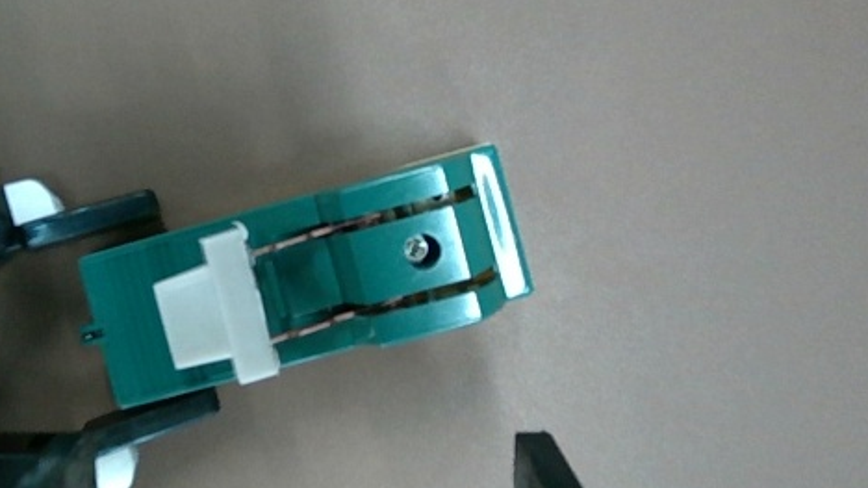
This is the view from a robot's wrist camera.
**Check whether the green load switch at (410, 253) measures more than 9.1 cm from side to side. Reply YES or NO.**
NO

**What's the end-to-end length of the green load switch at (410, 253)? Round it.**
12 cm

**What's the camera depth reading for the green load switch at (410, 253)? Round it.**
19 cm

